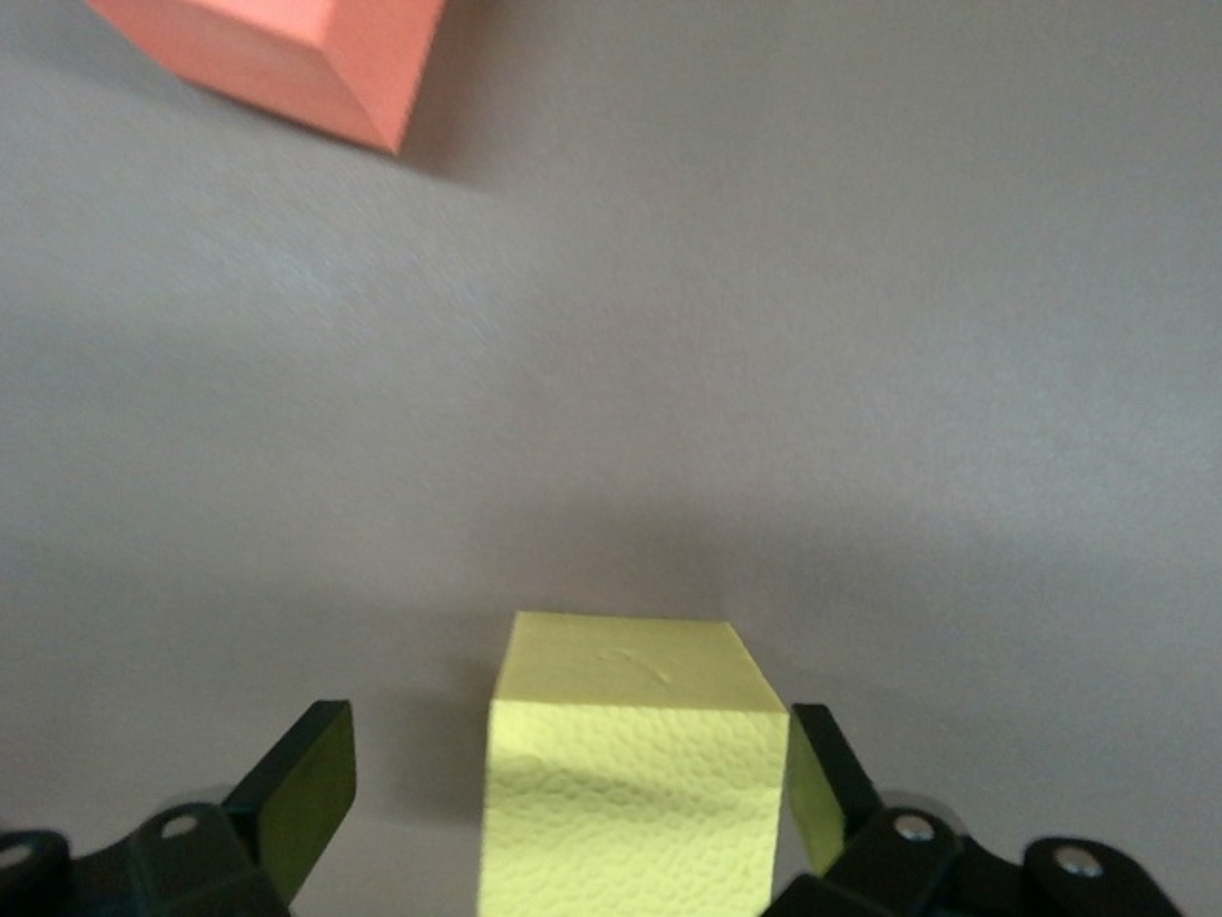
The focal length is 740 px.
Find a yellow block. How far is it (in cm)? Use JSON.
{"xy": [638, 730], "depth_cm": 15.0}
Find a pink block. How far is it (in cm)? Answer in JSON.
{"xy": [333, 65], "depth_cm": 14.8}
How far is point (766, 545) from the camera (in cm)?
21.1
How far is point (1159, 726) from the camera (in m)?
0.22
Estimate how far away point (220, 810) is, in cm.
11.0
